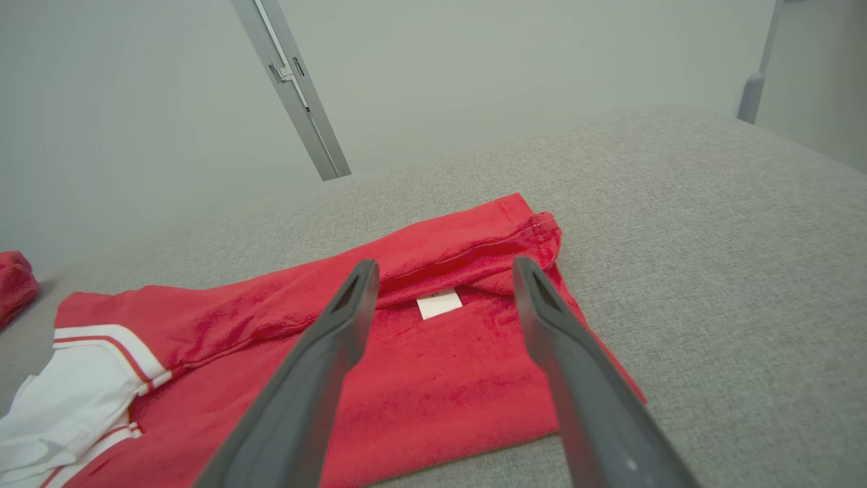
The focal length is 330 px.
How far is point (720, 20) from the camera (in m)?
0.64
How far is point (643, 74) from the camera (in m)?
0.70
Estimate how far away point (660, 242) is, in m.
0.22
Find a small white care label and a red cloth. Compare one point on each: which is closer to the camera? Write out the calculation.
Small white care label: pixel (441, 302), depth ≈ 21.1 cm
Red cloth: pixel (447, 395), depth ≈ 16.8 cm
Compare the depths: 16.8 < 21.1
Answer: red cloth
